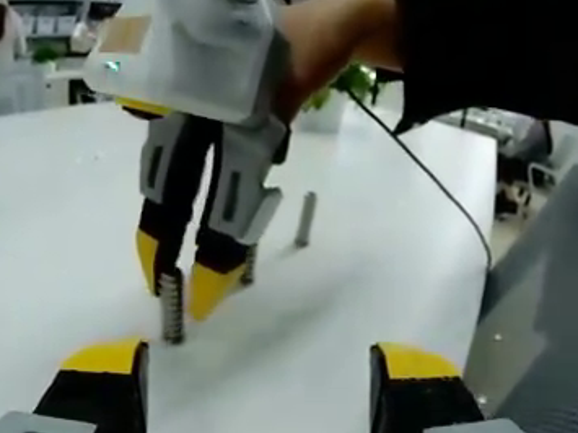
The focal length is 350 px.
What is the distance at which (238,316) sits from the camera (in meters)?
0.255

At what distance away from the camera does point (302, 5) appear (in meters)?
0.167

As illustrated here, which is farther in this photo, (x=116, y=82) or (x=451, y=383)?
(x=116, y=82)

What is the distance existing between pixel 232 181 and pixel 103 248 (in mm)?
205

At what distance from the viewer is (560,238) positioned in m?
0.253

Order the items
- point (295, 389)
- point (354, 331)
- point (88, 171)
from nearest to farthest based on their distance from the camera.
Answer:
1. point (295, 389)
2. point (354, 331)
3. point (88, 171)

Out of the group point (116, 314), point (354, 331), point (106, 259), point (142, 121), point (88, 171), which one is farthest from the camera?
point (142, 121)

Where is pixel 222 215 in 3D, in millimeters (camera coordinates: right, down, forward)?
(-35, 0, 181)

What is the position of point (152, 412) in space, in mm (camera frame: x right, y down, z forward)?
(-75, 115, 164)

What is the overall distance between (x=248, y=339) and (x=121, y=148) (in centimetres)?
51.5

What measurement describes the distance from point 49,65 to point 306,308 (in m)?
3.470

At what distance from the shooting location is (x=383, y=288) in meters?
0.315

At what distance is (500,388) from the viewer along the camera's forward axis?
0.204 m

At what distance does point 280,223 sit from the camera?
409 mm

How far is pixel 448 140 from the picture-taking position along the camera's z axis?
1.219 m

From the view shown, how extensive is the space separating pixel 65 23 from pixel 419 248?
4.972m

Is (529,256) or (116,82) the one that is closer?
(116,82)

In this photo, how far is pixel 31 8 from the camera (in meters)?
2.886

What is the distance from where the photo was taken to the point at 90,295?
0.238 metres

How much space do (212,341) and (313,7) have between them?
0.223 metres

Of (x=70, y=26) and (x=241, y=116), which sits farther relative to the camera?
(x=70, y=26)

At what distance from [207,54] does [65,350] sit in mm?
205

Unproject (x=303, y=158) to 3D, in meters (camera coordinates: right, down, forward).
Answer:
(0.030, -0.117, 0.692)
